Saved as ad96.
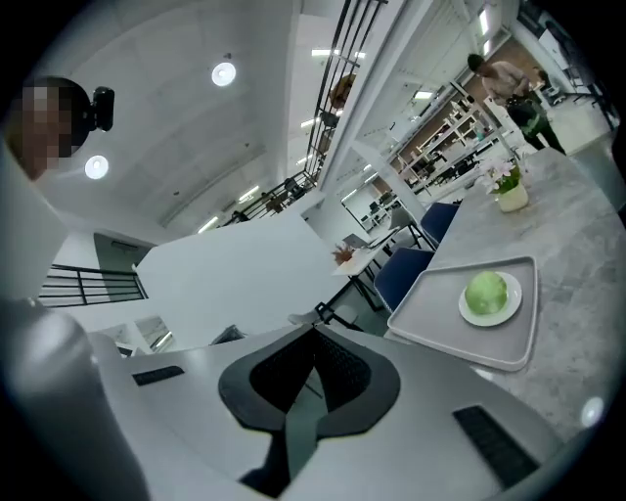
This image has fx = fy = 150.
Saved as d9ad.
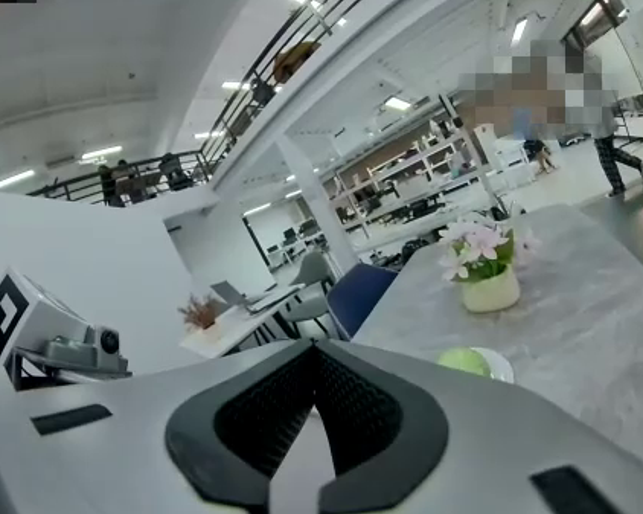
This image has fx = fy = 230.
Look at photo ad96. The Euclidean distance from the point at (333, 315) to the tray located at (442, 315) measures 0.94 m.
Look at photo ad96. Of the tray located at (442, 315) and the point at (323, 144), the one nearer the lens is the tray located at (442, 315).
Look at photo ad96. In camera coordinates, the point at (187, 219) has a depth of 4.73 m.
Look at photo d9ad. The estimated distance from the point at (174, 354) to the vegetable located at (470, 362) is 2.93 m.
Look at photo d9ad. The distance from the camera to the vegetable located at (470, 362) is 0.30 m.
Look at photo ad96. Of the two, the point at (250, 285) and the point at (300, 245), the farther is the point at (300, 245).
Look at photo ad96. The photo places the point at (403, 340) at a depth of 0.36 m.
